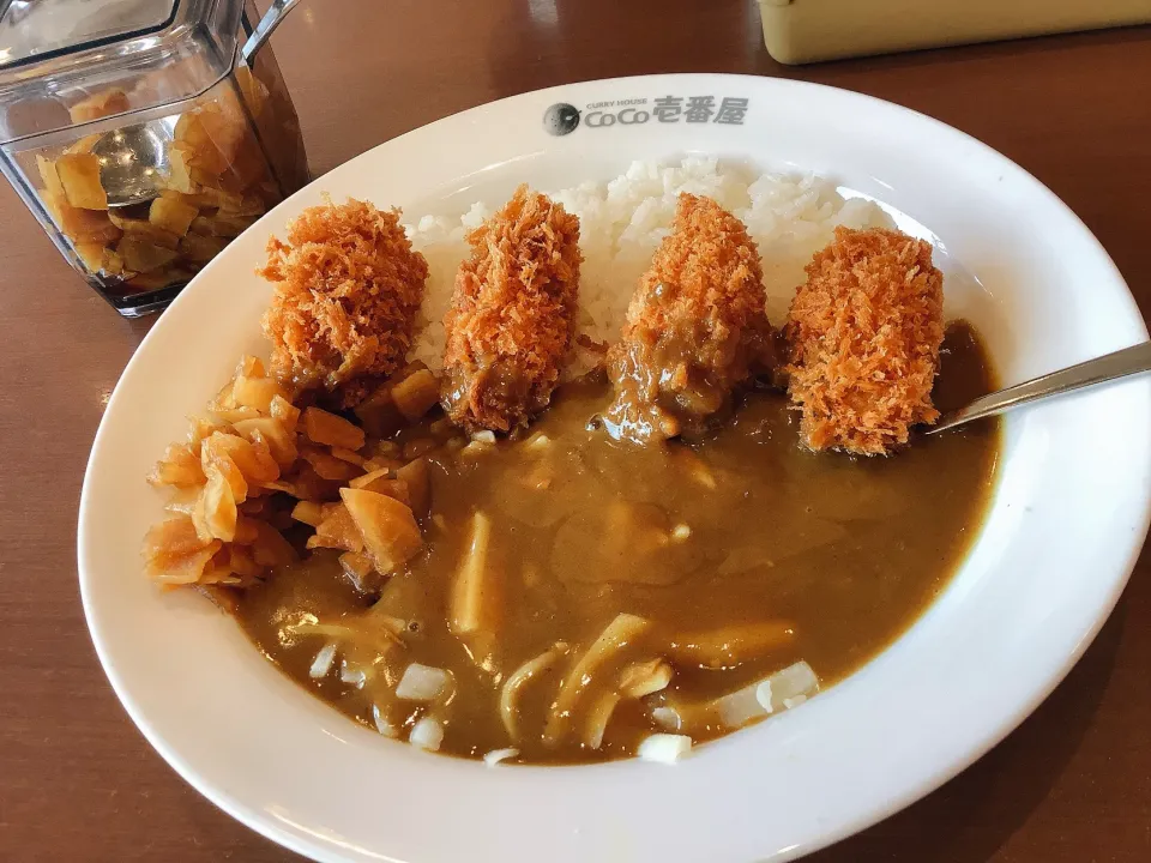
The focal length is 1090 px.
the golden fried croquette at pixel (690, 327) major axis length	6.2 cm
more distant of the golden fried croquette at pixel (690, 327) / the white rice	The white rice
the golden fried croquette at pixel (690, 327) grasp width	3.8 cm
